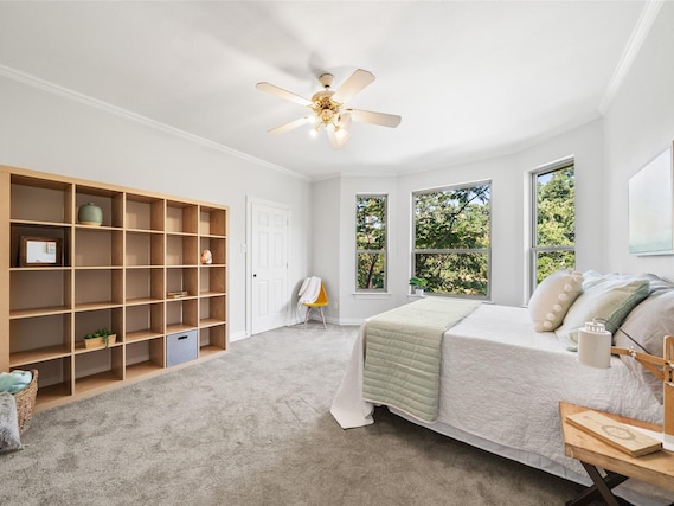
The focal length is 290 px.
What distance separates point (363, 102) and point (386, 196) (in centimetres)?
248

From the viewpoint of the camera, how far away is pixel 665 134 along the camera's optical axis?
5.61ft

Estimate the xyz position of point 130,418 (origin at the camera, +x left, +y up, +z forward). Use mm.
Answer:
(1504, -1204, 2031)

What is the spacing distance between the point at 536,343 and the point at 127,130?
392 centimetres

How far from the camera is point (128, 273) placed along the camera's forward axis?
2.92 metres

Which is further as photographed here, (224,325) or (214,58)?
(224,325)

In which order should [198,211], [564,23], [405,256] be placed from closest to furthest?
[564,23], [198,211], [405,256]

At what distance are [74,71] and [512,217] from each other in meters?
4.88

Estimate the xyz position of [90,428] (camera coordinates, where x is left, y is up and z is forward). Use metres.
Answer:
(1.69, -1.20, 1.90)

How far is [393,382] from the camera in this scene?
1.97 m

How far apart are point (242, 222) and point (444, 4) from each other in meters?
3.30

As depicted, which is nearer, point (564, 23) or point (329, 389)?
point (564, 23)

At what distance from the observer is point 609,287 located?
1619 millimetres

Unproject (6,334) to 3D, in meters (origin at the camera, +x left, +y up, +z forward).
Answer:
(2.33, -0.57, 1.92)

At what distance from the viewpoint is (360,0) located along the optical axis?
1647mm

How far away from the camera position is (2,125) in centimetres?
218

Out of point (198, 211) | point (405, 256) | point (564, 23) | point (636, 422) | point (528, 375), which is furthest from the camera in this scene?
point (405, 256)

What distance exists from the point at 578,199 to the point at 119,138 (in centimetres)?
478

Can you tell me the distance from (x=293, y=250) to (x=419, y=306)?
9.16 feet

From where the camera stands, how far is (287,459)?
5.49 ft

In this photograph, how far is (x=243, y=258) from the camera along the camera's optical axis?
4135mm

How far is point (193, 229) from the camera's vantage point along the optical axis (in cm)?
324

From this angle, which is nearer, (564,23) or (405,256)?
(564,23)
